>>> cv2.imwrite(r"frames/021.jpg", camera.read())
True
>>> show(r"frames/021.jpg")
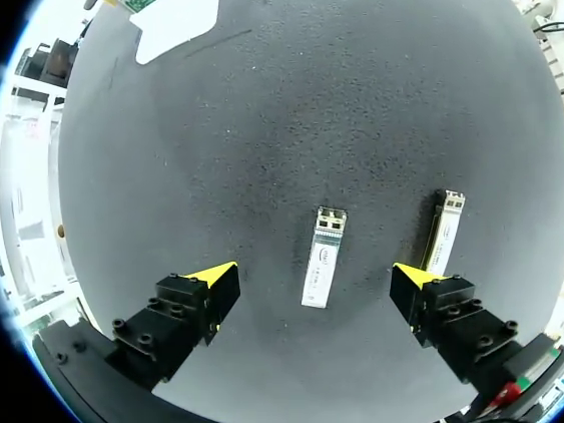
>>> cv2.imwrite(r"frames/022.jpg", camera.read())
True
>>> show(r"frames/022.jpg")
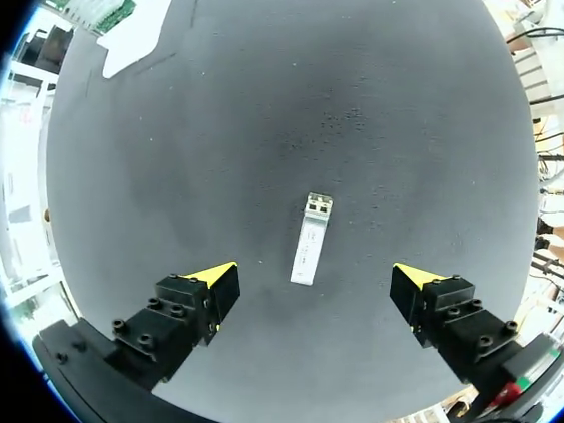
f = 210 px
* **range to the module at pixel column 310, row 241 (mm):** 116
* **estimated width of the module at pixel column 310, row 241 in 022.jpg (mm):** 14
